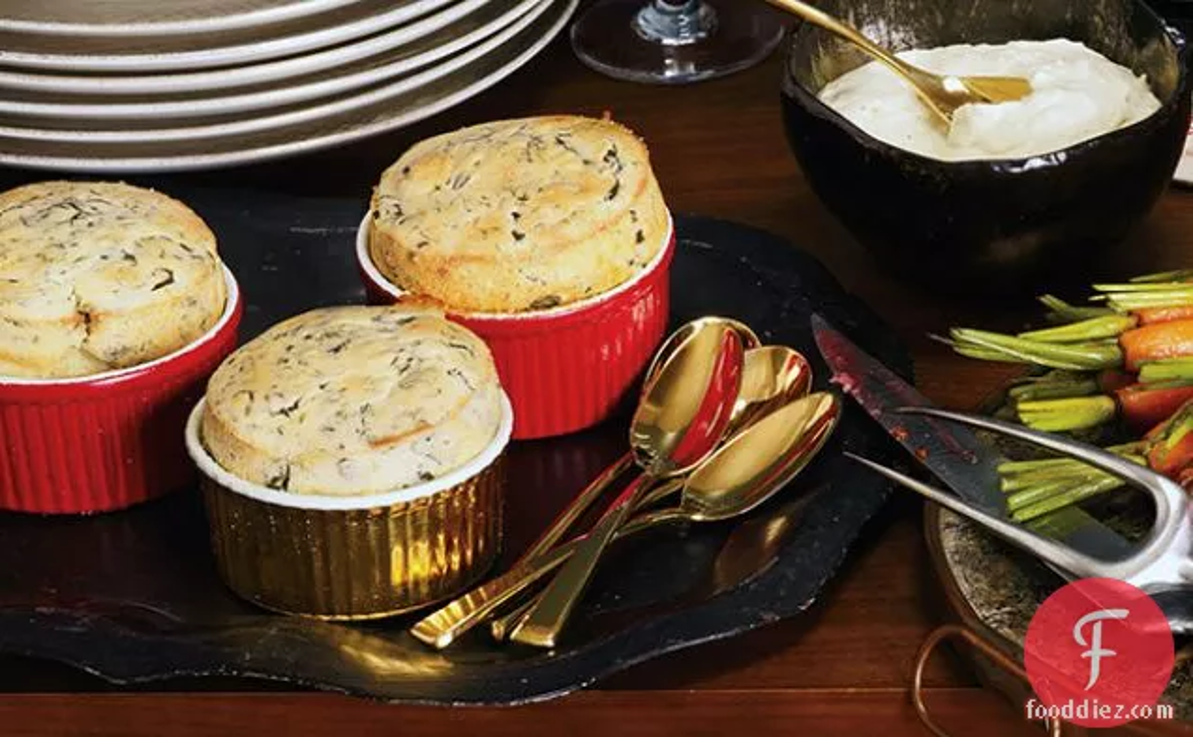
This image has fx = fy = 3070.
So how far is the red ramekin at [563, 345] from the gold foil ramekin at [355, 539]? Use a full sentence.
The vector from the red ramekin at [563, 345] to the gold foil ramekin at [355, 539] has a length of 12.6 centimetres.
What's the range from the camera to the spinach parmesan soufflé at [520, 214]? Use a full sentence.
The range from the camera to the spinach parmesan soufflé at [520, 214] is 96.7 centimetres.
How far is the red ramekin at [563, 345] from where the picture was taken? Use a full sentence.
The camera sees the red ramekin at [563, 345] at a depth of 98.0 centimetres.
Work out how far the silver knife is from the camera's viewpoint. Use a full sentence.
In this image, the depth of the silver knife is roughly 91.5 centimetres.
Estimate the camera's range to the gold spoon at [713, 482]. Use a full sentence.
In camera coordinates, the gold spoon at [713, 482] has a depth of 92.9 centimetres.
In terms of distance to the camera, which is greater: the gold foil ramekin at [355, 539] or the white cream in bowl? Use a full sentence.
Of the gold foil ramekin at [355, 539] and the white cream in bowl, the one with the larger depth is the white cream in bowl.
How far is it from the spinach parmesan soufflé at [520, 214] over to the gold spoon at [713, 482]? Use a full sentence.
A straight line from the spinach parmesan soufflé at [520, 214] to the gold spoon at [713, 482] would be 10.9 centimetres long.
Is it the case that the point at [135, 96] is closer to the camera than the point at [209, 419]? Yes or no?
No.
